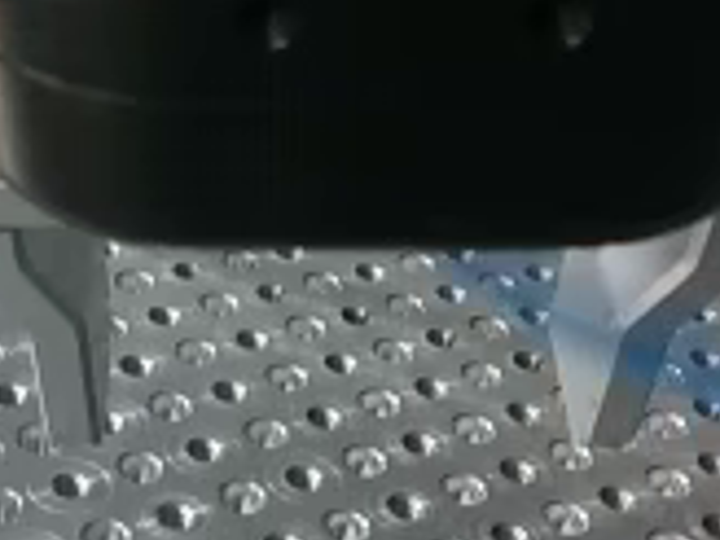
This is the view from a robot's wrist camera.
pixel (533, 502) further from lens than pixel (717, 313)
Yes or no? no
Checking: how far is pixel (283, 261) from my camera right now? About 317 mm.
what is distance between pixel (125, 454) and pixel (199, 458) It's about 15 mm.
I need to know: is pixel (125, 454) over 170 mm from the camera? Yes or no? yes
